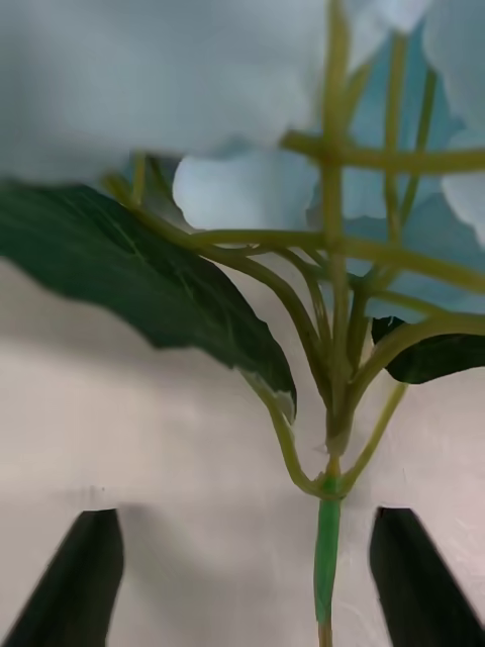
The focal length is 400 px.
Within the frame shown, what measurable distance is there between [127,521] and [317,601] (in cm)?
6.0

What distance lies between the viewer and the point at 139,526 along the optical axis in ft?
0.365

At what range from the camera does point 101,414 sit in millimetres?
105

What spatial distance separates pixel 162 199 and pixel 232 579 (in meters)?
0.107

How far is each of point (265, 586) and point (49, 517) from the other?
6.5 cm

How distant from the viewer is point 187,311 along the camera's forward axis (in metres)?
0.097

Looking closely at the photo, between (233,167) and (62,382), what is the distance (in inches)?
2.75

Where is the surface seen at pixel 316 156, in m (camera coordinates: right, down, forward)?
(0.019, -0.041, 0.095)

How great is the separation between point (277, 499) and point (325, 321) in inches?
1.99

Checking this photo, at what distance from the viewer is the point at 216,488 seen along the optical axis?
108 millimetres

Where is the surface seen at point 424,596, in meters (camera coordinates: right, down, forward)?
(0.035, 0.050, 0.073)

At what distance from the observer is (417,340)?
0.337 feet

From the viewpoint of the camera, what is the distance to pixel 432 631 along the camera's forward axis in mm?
69

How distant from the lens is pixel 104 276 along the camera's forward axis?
0.309 feet

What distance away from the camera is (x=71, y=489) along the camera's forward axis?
110mm

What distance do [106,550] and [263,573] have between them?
45 mm

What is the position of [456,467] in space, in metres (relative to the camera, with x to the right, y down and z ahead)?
(0.058, 0.038, 0.105)

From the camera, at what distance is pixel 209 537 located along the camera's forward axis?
0.111 metres
